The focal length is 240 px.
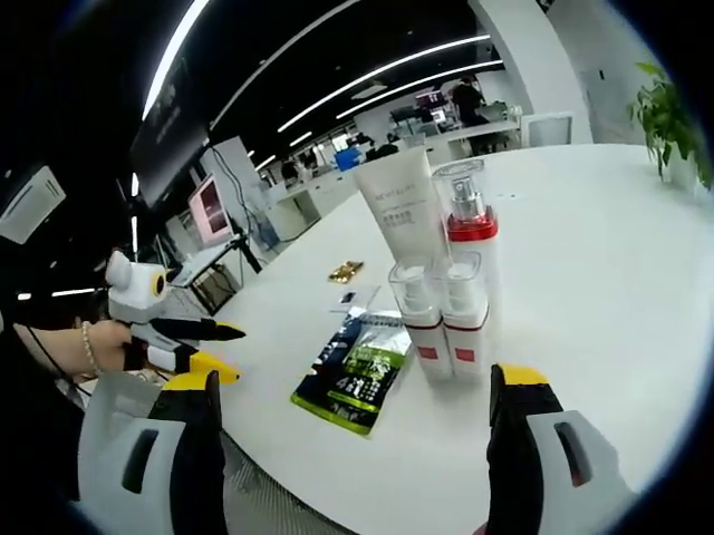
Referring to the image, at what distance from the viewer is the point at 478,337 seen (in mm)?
134

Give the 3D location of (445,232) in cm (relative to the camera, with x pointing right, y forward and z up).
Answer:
(6.9, 16.6, 2.7)

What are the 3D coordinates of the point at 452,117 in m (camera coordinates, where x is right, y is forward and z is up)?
(1.836, 3.475, 2.821)

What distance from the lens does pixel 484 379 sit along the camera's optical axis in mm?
171

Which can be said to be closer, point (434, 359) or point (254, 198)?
point (434, 359)

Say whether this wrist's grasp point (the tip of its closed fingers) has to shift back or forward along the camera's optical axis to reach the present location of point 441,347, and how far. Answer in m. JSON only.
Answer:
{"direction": "forward", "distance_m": 0.032}

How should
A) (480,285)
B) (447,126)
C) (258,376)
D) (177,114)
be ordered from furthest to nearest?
1. (447,126)
2. (177,114)
3. (258,376)
4. (480,285)

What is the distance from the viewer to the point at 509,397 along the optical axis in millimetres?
68

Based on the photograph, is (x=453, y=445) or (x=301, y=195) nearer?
(x=453, y=445)

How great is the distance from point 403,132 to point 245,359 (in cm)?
511.3

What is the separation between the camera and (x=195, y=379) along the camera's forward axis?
8.0 centimetres

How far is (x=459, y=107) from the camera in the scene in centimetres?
289.6

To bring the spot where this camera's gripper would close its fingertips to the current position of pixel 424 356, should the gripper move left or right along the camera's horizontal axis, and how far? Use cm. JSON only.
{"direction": "right", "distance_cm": 4.5}

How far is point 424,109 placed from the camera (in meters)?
3.800

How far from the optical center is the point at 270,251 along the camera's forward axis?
3.608 metres

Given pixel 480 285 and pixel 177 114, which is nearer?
pixel 480 285

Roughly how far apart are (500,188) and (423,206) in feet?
1.571

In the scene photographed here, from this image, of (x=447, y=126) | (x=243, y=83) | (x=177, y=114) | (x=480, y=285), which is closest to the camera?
(x=480, y=285)

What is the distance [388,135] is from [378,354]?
17.269 ft

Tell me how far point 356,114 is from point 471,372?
578.8cm

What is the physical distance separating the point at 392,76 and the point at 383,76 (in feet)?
0.662

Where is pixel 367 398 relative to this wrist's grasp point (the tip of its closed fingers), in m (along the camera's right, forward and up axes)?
(0.002, 0.080, -0.072)

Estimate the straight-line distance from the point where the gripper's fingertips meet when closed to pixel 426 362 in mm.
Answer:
72

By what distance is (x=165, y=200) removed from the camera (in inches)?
28.22

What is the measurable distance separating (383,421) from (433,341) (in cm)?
9.5

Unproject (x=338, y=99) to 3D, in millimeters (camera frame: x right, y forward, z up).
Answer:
(-324, 4080, 3585)

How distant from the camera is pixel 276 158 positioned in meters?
4.998
